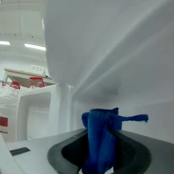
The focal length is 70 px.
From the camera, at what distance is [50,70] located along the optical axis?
129mm

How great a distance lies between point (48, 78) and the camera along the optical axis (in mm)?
927

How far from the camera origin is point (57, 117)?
13.3cm

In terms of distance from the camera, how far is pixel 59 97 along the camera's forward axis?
0.147 meters

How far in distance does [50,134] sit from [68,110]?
6.8 cm

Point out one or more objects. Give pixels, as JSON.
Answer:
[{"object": "bunched blue cloth", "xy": [100, 146]}]

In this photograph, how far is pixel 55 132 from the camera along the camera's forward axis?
0.406 ft

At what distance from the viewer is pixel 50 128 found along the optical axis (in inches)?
5.29

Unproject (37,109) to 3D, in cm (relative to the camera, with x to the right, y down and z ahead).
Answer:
(-17.3, 7.3, 23.2)

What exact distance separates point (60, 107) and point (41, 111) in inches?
5.32

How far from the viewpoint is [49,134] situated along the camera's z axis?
136 mm

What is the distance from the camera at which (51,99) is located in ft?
0.514

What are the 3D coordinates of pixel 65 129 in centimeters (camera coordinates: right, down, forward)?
(-4.2, 7.6, 12.3)
